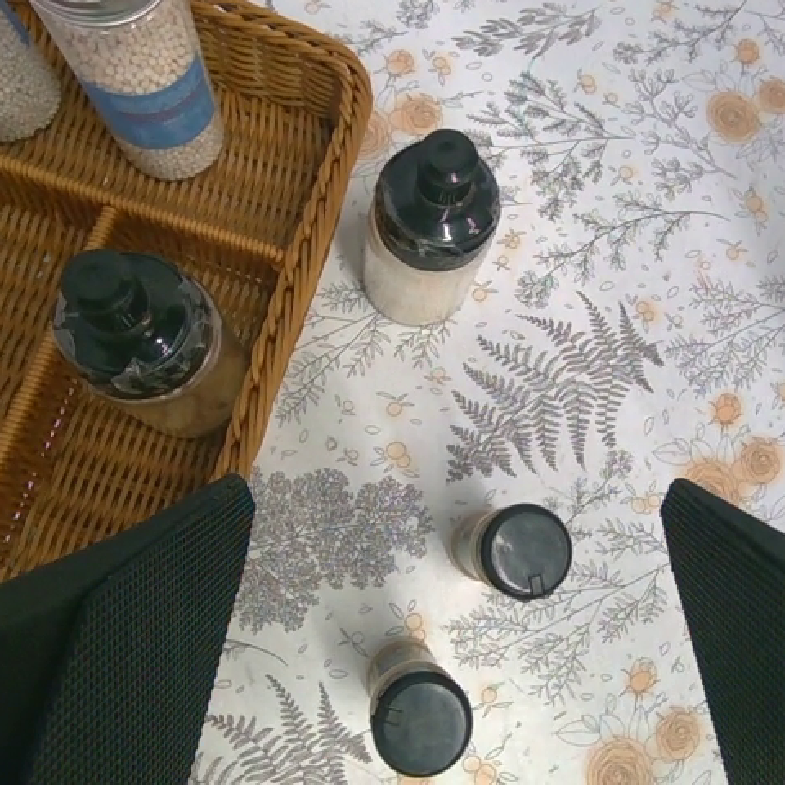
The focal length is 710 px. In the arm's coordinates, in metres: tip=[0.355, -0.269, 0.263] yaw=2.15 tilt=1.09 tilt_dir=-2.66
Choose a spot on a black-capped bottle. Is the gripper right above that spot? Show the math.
Black-capped bottle: pixel (141, 331)
Where the gripper would land: (375, 524)
Error right in the image ≈ -0.102 m
Error up in the image ≈ 0.068 m
Image right, in the arm's axes = (cos(yaw), sin(yaw)) = (cos(2.15), sin(2.15)) = (-0.547, 0.837)
Image up, in the arm's axes = (-sin(yaw), cos(yaw)) = (-0.837, -0.547)
Move = error right × image right + error up × image up = -0.102 × (-0.547, 0.837) + 0.068 × (-0.837, -0.547) = (-0.001, -0.123) m
Target = tip + move = (0.355, -0.269) + (-0.001, -0.123) = (0.354, -0.392) m
Distance to move = √((-0.001)² + (-0.123)²) = 0.123 m
Lined up (within 0.02 m)? 0.123 ≥ 0.02, so no
